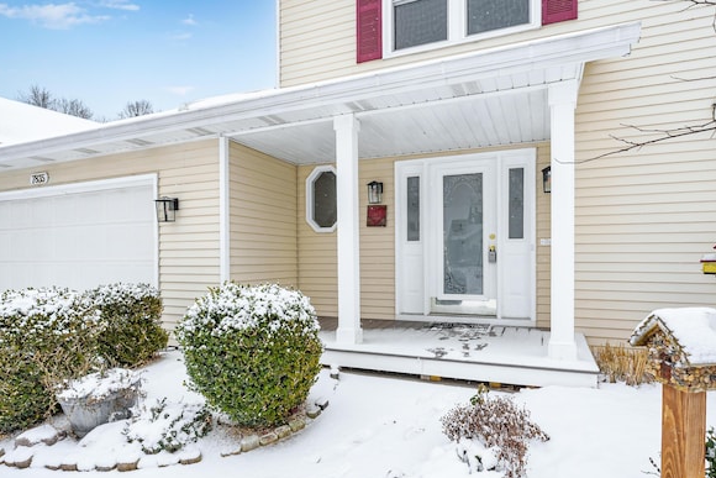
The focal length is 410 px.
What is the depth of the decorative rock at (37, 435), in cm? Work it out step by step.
Edges: (14, 438), (61, 433)
Actual span ≈ 32.8 cm
Span in the image = √((61 − 14)² + (438 − 433)²) = 47 px
Depth = focal length × actual span ÷ span in the image = 410 × 32.8 ÷ 47 = 286.1 cm
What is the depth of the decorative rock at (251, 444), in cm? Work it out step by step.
Edges: (239, 445), (261, 438)
Actual span ≈ 14.6 cm
Span in the image = √((261 − 239)² + (445 − 438)²) = 23 px
Depth = focal length × actual span ÷ span in the image = 410 × 14.6 ÷ 23 = 260.3 cm
